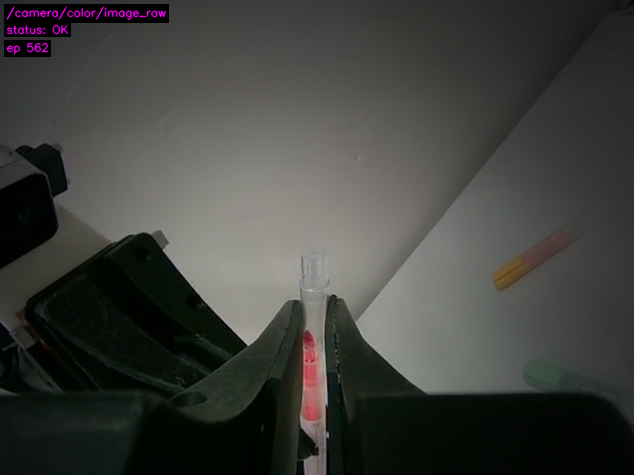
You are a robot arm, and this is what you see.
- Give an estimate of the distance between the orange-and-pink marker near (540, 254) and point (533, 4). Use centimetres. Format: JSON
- {"answer_cm": 44.3}
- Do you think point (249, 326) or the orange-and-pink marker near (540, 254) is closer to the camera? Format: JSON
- {"answer": "orange-and-pink marker near (540, 254)"}
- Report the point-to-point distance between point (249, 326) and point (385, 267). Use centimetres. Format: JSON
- {"answer_cm": 25.4}
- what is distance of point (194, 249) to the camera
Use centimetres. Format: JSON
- {"answer_cm": 74.1}
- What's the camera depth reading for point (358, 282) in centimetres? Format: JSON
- {"answer_cm": 80.7}
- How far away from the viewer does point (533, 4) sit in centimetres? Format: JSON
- {"answer_cm": 72.3}
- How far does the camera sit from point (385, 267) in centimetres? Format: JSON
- {"answer_cm": 80.8}
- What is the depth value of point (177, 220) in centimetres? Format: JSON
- {"answer_cm": 72.3}
